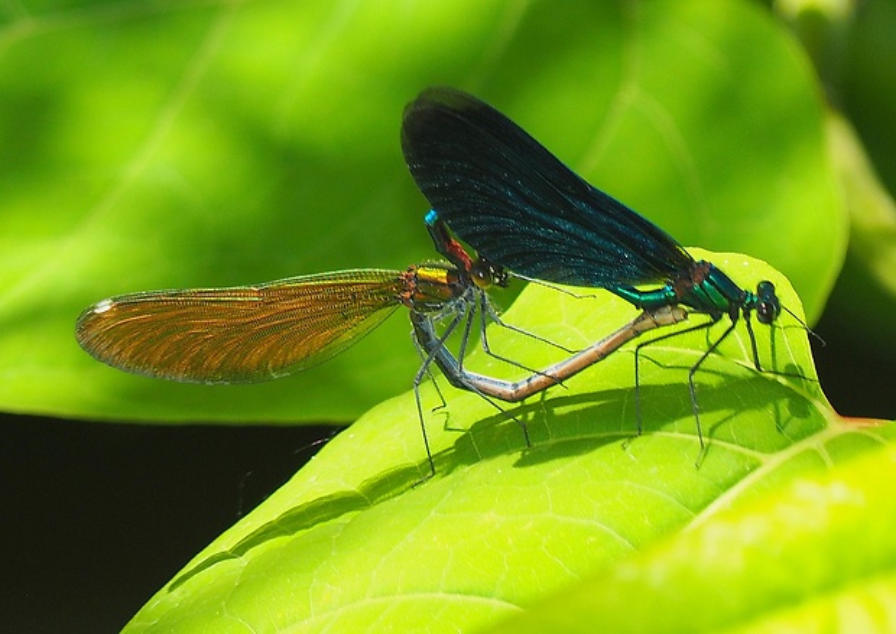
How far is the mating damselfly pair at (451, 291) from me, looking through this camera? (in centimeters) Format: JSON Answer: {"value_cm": 18.6}
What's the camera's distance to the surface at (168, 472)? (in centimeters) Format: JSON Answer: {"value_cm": 22.2}
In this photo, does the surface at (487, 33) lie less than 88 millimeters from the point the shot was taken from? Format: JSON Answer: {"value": false}
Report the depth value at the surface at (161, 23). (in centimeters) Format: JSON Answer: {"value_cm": 20.5}
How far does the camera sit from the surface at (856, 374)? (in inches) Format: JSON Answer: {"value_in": 8.6}
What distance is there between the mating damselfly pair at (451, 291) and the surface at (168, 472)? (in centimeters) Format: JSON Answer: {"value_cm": 5.7}
